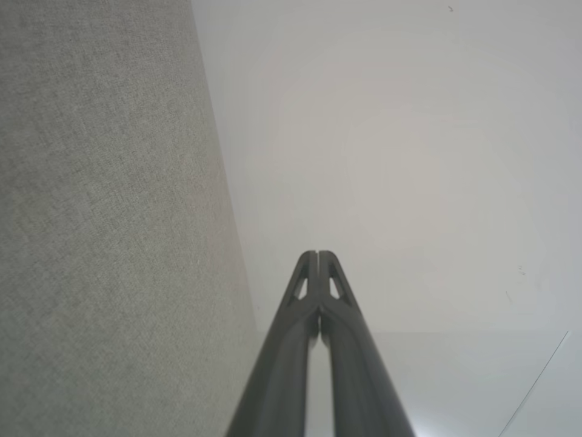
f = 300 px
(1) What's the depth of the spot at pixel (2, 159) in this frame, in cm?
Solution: approx. 12.9 cm
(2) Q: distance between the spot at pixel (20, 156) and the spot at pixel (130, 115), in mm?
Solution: approx. 83 mm
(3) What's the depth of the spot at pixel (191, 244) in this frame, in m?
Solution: approx. 0.287 m
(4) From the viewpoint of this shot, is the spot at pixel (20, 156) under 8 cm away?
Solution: nope
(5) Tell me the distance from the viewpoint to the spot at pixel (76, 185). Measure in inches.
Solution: approx. 6.4 in
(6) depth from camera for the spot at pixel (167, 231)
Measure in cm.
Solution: approx. 24.7 cm
